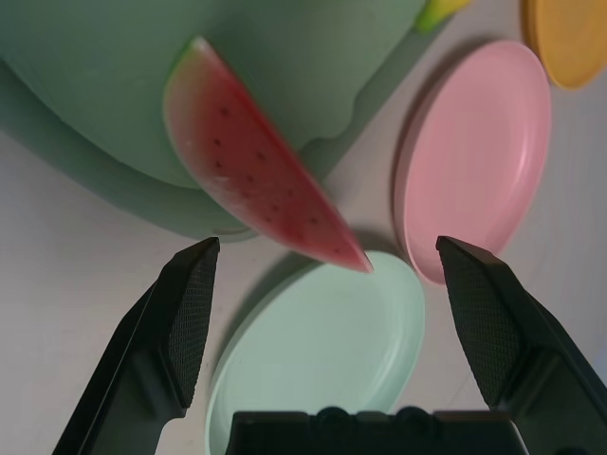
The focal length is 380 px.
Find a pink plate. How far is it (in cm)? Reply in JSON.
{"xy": [472, 158], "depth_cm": 30.8}
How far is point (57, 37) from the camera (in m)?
0.145
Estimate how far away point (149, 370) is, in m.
0.078
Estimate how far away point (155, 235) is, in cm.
18.8
